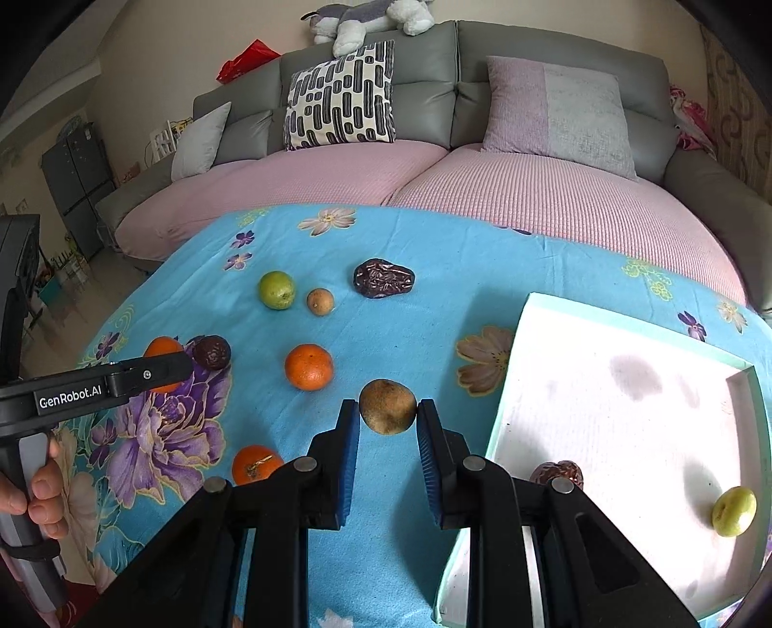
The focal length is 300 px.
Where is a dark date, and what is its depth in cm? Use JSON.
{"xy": [383, 285], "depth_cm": 26.4}
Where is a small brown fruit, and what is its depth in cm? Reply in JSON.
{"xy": [387, 406], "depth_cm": 12.0}
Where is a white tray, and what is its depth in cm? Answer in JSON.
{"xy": [627, 411], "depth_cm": 15.8}
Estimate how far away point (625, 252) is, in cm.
30.1
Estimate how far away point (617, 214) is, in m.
0.339
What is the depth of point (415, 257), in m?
0.310
